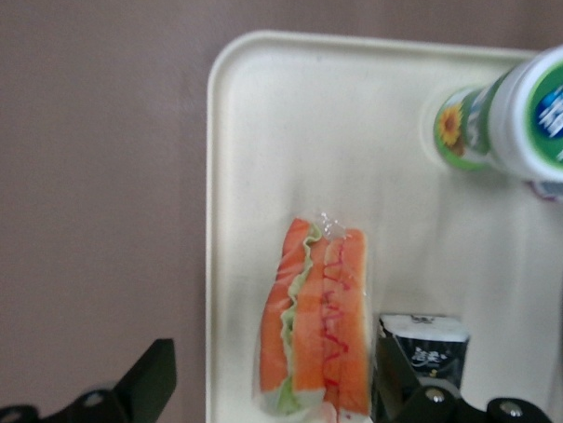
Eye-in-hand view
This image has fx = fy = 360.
Camera distance of the tray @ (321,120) in meters? Number only.
=> 0.219
Should you shift left or right to be lined up with the tray?
=> right
